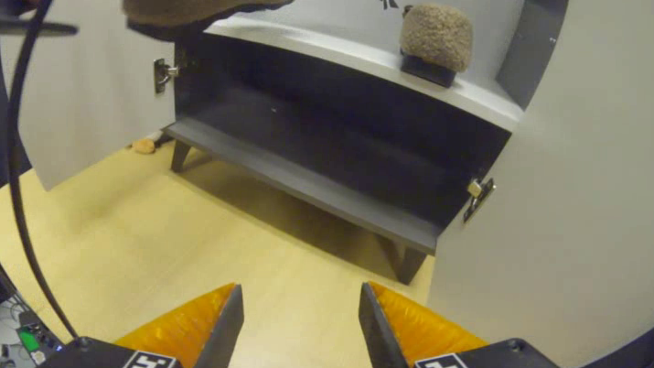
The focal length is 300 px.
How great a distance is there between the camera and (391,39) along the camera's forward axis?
481 mm

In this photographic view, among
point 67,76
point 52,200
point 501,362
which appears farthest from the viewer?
point 52,200

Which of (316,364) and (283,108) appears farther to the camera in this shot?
(283,108)

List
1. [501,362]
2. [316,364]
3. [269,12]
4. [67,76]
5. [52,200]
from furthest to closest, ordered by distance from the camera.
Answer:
[269,12] → [52,200] → [316,364] → [67,76] → [501,362]

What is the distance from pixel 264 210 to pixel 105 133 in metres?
0.306

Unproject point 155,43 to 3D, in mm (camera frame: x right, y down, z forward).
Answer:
(-234, -221, 307)

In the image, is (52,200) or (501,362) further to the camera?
(52,200)

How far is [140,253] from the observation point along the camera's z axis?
370 millimetres

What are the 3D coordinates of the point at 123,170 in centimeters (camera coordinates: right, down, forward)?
(-41.4, -2.8, 48.8)

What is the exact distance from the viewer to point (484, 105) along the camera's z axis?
25.8cm

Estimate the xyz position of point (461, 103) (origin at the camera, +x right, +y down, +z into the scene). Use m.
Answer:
(0.140, -0.091, 0.267)

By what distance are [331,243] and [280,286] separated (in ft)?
0.416

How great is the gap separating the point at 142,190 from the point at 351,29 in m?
0.534

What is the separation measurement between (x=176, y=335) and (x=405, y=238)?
1.081ft

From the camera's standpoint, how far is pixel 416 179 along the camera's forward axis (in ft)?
1.568

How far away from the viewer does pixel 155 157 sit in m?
0.540

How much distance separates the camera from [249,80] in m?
0.573

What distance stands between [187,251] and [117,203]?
0.595 ft

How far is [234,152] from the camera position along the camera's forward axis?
419 millimetres

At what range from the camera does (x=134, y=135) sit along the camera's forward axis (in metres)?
0.365

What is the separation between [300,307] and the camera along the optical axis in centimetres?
38.0

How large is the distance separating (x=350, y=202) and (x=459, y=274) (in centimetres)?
18.5

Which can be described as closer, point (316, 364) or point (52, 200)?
point (316, 364)
